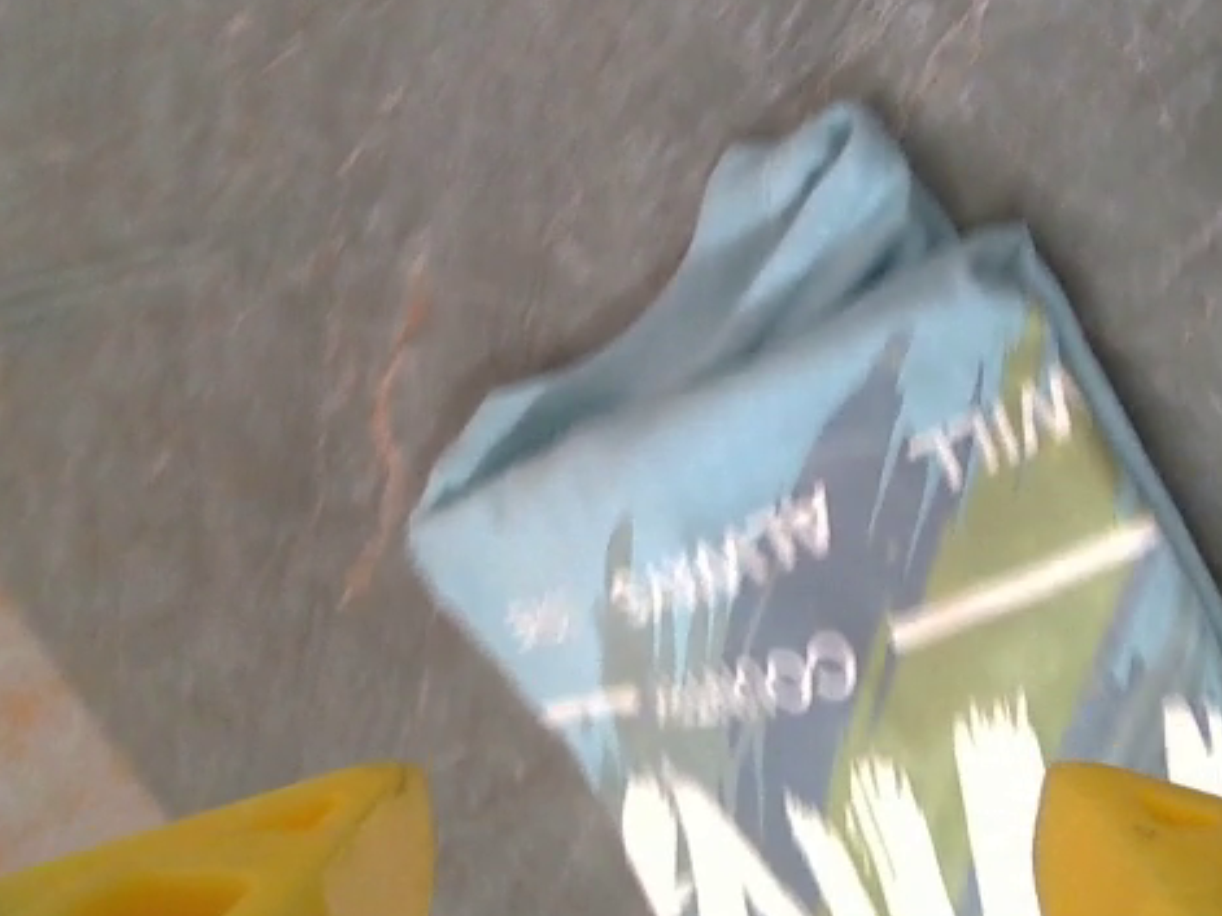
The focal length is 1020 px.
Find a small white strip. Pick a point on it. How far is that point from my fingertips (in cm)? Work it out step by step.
Where the fingertips would meet: at (733, 809), depth ~ 9.3 cm
Small white strip: at (1049, 577), depth ~ 20.9 cm
Forward = object depth - fingertip depth = 20.9 - 9.3 = 11.6 cm
Right of the fingertips ~ 6.6 cm
Down from the fingertips ~ -0.4 cm
Distance = sqrt(forward**2 + right**2 + down**2) = sqrt(11.6**2 + 6.6**2 + (-0.4)**2) = 13.4 cm
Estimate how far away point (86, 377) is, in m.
0.464
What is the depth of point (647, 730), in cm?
29.0
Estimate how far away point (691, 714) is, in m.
0.268
